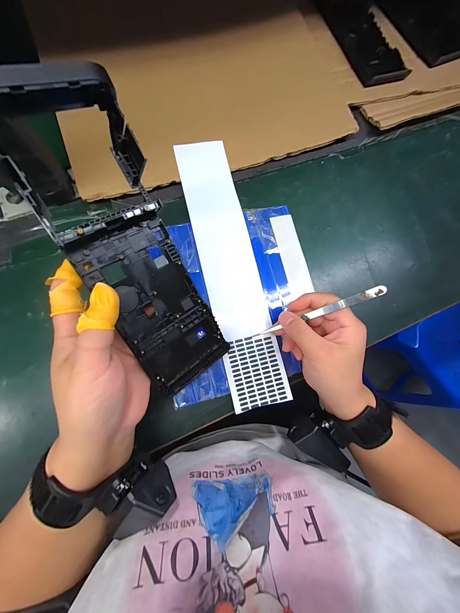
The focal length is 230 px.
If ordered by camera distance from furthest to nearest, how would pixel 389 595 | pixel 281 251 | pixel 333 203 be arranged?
pixel 333 203
pixel 281 251
pixel 389 595

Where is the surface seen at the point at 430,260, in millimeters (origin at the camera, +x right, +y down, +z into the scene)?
(281, -65, 318)

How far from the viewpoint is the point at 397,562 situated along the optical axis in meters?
0.15

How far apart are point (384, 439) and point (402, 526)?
0.194 ft

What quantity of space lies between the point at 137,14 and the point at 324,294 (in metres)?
0.47

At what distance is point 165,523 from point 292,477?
111 millimetres

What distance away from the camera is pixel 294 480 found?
0.651 feet

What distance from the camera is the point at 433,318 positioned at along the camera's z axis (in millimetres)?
624

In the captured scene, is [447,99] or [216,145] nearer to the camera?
[216,145]

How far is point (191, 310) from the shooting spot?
0.21 metres

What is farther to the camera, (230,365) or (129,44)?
(129,44)

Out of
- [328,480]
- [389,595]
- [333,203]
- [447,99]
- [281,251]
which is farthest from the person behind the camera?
[447,99]

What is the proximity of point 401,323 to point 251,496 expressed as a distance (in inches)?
10.74

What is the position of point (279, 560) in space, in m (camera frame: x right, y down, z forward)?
(0.034, 0.175, 0.156)

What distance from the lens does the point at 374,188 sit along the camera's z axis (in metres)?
0.33

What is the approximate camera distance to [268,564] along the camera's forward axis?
0.506 feet

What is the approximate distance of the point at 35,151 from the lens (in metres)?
0.21

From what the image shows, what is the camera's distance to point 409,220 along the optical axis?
327mm

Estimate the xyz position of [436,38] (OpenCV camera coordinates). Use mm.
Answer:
(347, -449, 380)

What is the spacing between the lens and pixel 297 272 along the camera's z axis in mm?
284

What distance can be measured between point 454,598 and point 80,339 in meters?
0.28

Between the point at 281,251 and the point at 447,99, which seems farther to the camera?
the point at 447,99

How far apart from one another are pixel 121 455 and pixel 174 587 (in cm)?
8.7
